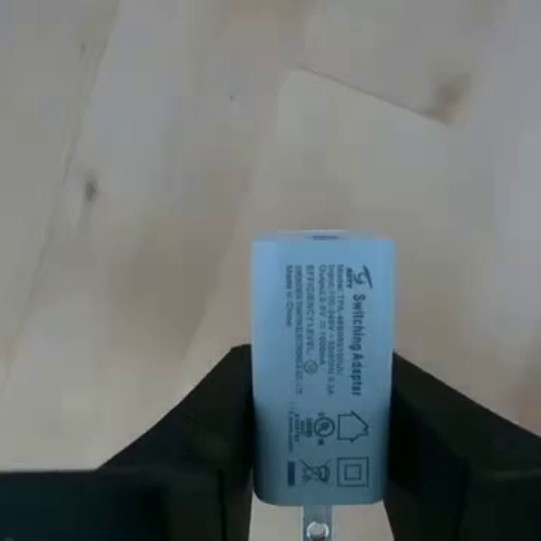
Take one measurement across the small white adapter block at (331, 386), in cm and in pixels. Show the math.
Actual size ≈ 2.3 cm
Opposite edges: (253, 386), (391, 386)
Apparent size = 391 - 253 = 138 px
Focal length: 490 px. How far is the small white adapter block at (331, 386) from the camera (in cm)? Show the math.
Distance from the camera = focal length × actual size / apparent size = 490 × 2.3 / 138 = 8.2 cm
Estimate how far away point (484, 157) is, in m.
0.131
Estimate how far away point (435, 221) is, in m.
0.134
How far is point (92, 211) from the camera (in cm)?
13.3
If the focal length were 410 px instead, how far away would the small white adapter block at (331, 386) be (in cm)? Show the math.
Distance from the camera = focal length × actual size / apparent size = 410 × 2.3 / 138 = 6.8 cm
